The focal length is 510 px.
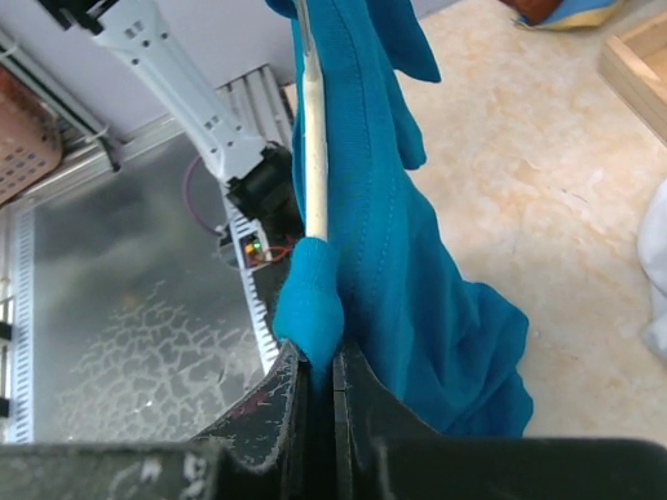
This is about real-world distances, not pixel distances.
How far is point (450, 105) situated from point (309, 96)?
1.898 ft

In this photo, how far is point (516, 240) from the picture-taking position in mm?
581

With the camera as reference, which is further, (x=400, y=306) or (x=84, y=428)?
(x=84, y=428)

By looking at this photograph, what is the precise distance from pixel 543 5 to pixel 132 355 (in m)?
0.726

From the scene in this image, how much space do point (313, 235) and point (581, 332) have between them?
46.1cm

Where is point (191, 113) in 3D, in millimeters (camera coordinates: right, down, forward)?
(-136, -131, 493)

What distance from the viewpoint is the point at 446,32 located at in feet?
2.491

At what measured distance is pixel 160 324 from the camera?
682 millimetres

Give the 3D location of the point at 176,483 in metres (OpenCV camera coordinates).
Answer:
(-0.010, 0.015, 0.031)

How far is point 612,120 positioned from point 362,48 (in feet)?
1.821

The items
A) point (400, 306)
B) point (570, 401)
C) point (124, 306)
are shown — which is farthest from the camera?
point (124, 306)

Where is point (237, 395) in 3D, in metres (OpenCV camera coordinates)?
(-0.115, 0.175, 0.599)

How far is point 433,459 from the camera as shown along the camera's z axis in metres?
0.032

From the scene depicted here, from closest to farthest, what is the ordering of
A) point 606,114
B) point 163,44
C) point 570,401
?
point 163,44
point 570,401
point 606,114

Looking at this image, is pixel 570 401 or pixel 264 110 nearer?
pixel 570 401

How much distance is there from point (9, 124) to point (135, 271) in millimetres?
325

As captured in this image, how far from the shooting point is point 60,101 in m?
0.774

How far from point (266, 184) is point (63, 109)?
0.430 m

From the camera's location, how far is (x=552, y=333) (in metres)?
0.523

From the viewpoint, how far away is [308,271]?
13.8cm

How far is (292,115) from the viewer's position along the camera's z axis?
795 millimetres

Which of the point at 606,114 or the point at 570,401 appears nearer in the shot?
the point at 570,401

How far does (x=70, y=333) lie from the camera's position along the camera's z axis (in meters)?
0.727
